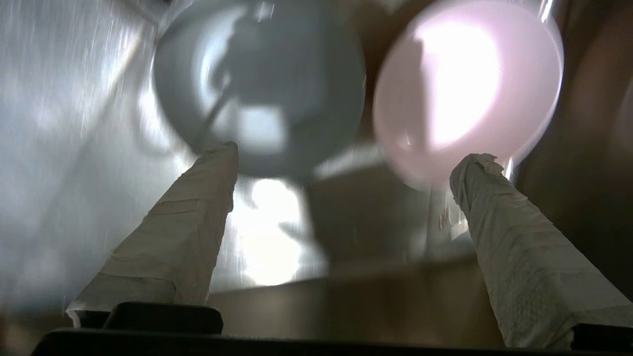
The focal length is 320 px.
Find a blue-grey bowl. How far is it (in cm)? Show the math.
Location: (261, 89)
Edges: (156, 89), (364, 89)
Size in pixels = 364 − 156 = 208 px
Physical size ≈ 15.2 cm
Distance = focal length × physical size ÷ size in pixels = 320 × 15.2 ÷ 208 = 23.4 cm
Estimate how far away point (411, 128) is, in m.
0.260
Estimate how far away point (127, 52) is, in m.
0.211
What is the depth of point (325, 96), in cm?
24.6
